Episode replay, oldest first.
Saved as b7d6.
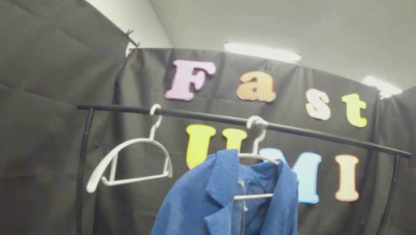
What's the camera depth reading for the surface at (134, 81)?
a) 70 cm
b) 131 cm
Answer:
b
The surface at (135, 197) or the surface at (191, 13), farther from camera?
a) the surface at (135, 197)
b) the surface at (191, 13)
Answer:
b
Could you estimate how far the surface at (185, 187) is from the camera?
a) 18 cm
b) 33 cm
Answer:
b
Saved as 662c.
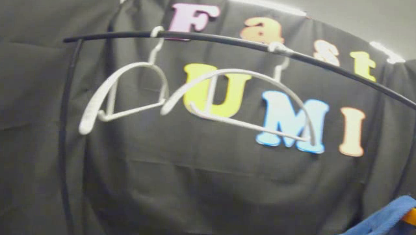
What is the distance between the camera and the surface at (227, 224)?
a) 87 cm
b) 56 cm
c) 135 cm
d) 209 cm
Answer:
a
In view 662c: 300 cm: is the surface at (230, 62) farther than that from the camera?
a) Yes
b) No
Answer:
b
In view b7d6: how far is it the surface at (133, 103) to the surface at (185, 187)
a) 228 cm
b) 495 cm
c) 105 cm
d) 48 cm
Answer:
c
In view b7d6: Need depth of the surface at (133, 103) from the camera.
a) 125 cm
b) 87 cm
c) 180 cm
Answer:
a
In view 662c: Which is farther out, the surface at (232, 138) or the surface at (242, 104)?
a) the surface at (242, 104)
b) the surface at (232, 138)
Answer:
a
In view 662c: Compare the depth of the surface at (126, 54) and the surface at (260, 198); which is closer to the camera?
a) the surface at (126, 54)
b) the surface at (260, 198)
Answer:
b
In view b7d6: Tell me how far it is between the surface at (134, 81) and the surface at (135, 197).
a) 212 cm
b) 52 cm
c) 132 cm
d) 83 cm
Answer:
d
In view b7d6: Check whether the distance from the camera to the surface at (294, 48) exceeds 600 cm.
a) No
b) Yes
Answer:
a
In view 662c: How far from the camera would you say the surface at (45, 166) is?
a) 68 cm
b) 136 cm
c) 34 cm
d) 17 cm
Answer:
a
